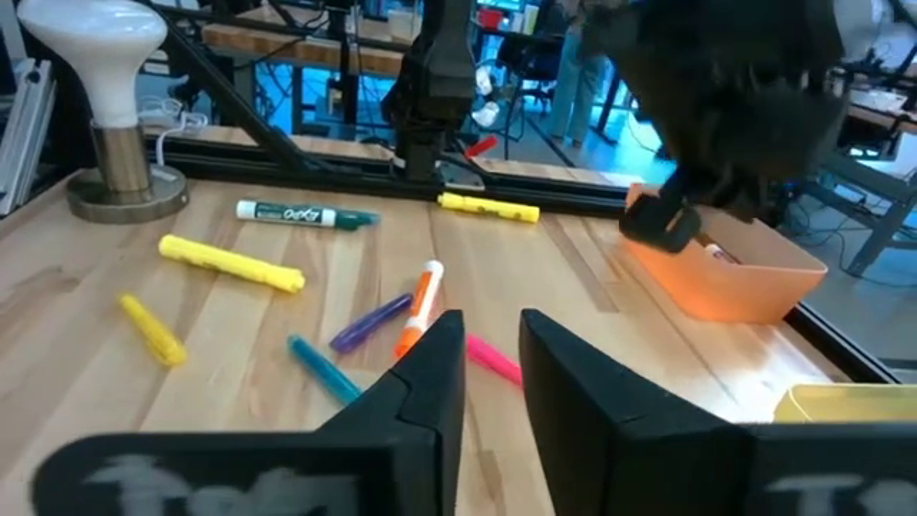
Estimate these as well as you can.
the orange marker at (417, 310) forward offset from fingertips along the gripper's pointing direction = 8.8 inches
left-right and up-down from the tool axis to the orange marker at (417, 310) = left by 1.6 inches / down by 4.4 inches
